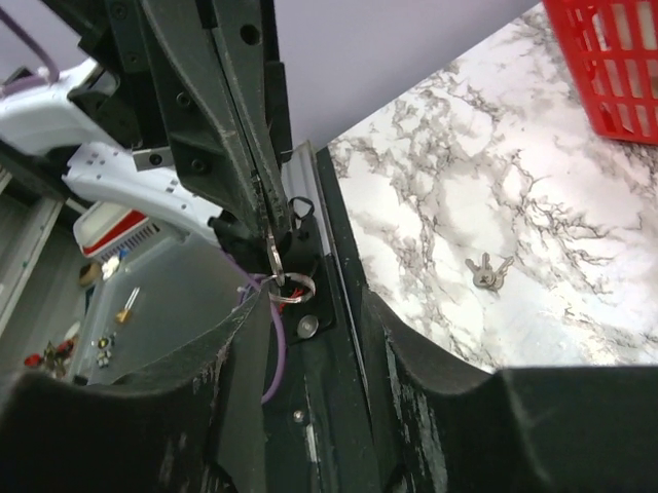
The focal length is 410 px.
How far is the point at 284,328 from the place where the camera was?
49.7 cm

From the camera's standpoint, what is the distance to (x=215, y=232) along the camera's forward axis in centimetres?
43.5

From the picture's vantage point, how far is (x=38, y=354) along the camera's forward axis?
219.5 cm

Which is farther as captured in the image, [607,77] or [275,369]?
[275,369]

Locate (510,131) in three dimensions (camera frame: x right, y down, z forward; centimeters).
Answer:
(21.3, -13.9, 47.9)

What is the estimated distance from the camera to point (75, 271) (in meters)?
2.651

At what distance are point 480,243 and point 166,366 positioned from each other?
1.269 ft

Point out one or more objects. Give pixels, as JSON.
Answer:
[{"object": "small silver key", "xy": [271, 251]}]

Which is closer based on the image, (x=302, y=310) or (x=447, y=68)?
(x=302, y=310)

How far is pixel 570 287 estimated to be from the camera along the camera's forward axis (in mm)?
345

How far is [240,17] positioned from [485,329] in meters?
0.319

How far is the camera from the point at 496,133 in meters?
0.492

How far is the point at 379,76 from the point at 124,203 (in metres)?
0.435

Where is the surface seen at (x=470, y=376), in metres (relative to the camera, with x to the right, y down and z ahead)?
(0.025, 0.023, 0.071)

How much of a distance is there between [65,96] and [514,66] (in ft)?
1.715

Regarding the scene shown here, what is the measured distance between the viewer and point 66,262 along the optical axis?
2604 mm

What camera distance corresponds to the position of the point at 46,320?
7.696 feet

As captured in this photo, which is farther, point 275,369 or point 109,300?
point 109,300
